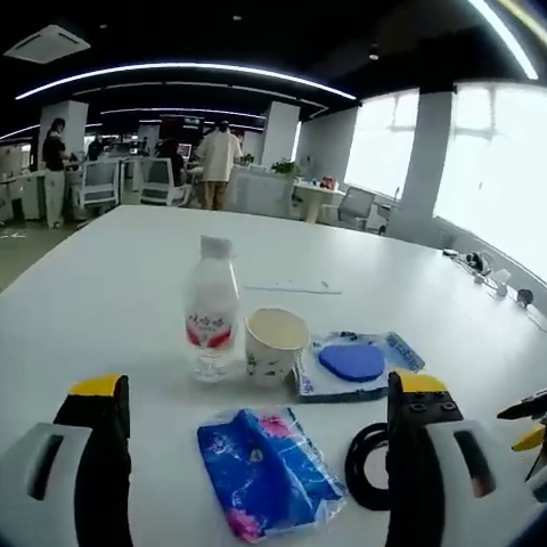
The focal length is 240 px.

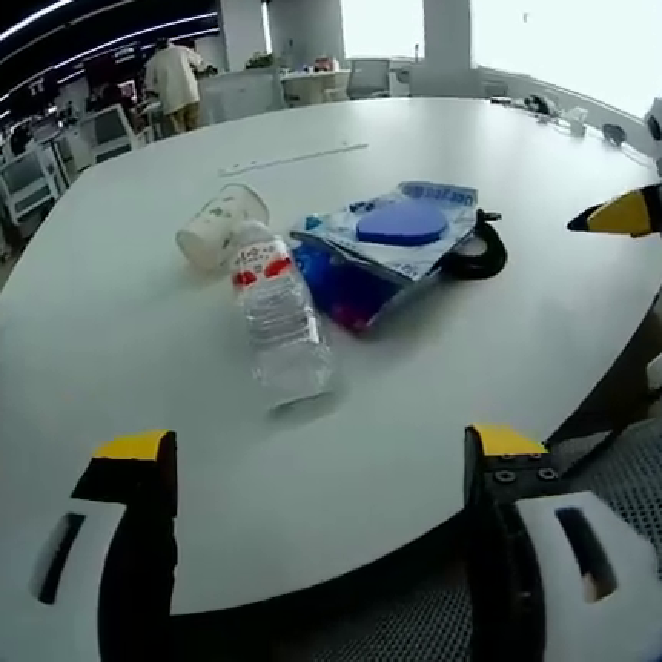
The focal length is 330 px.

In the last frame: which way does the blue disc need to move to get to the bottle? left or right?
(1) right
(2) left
2
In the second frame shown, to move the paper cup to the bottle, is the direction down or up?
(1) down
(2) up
1
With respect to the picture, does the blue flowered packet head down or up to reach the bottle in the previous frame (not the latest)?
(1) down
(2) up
2
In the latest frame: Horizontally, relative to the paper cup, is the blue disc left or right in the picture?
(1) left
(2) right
2
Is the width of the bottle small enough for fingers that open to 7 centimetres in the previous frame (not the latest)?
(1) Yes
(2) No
1
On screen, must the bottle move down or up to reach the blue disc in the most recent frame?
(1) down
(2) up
2
